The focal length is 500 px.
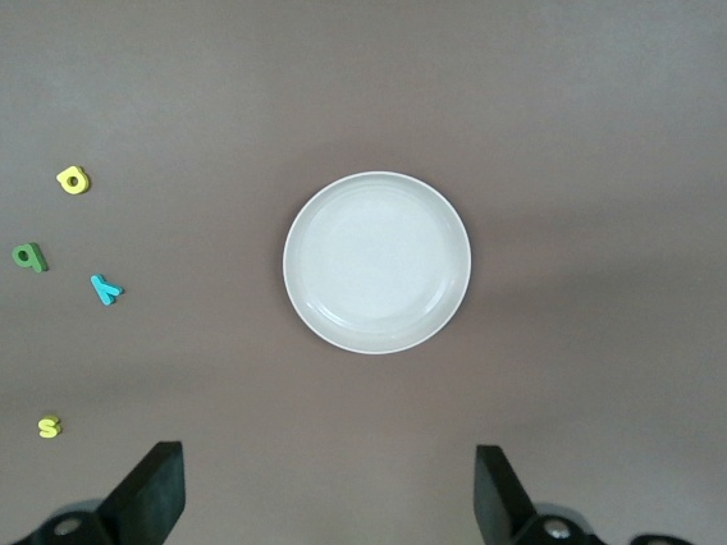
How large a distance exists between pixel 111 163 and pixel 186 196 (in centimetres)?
8.1

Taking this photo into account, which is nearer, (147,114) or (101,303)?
(147,114)

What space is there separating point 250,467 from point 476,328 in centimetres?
32.5

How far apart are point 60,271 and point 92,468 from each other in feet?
0.818

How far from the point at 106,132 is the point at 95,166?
3.8 cm

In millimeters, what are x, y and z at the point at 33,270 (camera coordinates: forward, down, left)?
(535, -2, 358)

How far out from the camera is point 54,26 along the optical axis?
0.476 meters

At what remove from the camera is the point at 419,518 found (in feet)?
2.080

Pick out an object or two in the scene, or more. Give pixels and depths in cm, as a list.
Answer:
- empty beige plate (376, 262): 54.1 cm

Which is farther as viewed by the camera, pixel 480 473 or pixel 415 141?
pixel 415 141

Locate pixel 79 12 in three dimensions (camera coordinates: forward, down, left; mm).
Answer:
(474, -250, 272)

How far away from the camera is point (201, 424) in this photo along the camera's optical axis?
0.590m

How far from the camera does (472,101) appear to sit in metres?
0.507

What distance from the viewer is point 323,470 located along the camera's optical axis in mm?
611

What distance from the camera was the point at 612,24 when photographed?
0.493 m

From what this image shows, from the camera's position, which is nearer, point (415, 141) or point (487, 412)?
point (415, 141)

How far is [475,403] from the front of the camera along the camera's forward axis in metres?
0.595

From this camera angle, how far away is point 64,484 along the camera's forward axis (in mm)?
605
